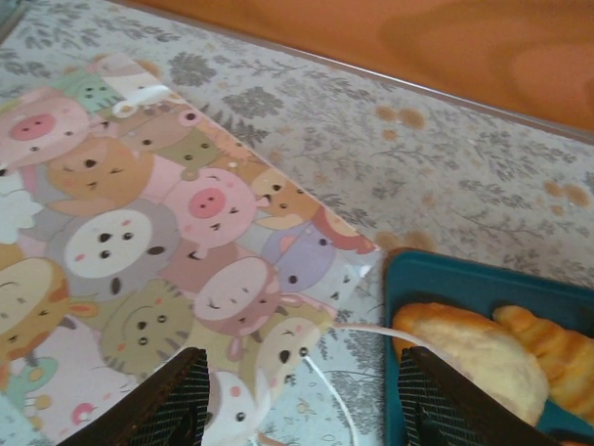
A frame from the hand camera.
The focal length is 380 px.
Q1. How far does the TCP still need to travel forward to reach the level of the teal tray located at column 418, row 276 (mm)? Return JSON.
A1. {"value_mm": 272}

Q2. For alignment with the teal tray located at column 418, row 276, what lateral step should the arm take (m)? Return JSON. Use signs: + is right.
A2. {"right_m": 0.122}

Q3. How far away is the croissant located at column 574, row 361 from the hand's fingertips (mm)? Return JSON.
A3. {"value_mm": 361}

